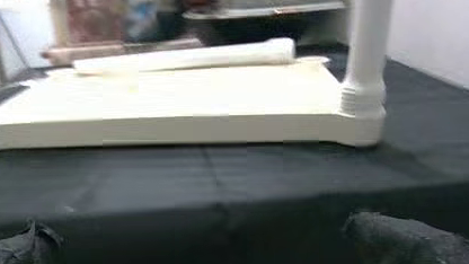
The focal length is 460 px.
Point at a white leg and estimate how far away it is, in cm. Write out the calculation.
Pixel: (363, 87)
Edges: (354, 17), (389, 20)
Apparent span = √((389 − 354)² + (20 − 17)²) = 35 px
Real span ≈ 3.4 cm
Distance from the camera = focal length × real span / apparent span = 460 × 3.4 / 35 = 44.7 cm
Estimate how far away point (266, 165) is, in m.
0.479
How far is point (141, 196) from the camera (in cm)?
43.1
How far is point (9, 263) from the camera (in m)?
0.080
